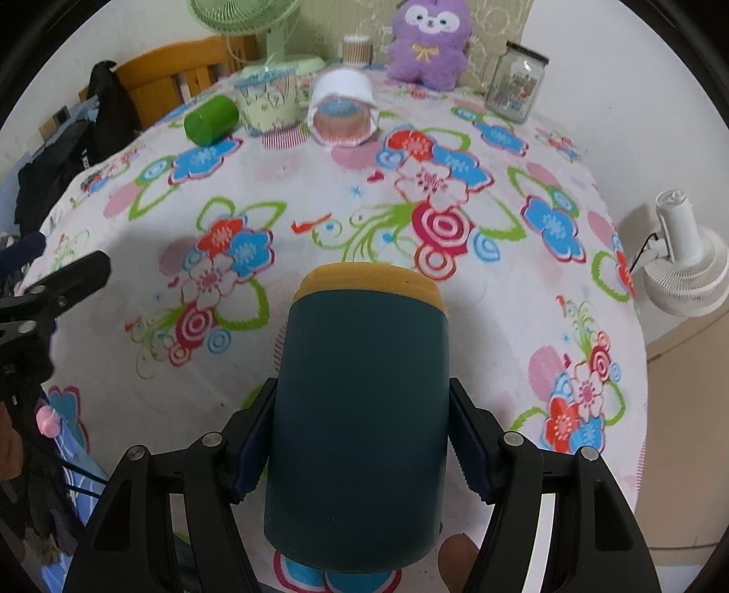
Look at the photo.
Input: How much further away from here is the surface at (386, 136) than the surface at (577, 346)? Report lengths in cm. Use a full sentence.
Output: Subtracting the depth of the surface at (577, 346) from that of the surface at (386, 136) gives 9.8 centimeters.
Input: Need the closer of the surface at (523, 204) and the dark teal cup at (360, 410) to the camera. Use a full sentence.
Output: From the camera's viewpoint, the closer of the surface at (523, 204) and the dark teal cup at (360, 410) is the dark teal cup at (360, 410).
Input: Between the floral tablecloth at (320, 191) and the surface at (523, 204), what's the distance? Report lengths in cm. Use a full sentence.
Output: A string stretched from the floral tablecloth at (320, 191) to the surface at (523, 204) would measure 19.3 centimeters.
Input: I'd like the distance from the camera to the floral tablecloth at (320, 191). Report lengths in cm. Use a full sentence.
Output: In camera coordinates, the floral tablecloth at (320, 191) has a depth of 21.1 centimeters.
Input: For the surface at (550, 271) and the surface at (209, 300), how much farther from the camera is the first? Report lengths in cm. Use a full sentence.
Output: The depth of the surface at (550, 271) exceeds that of the surface at (209, 300) by 3.0 centimeters.
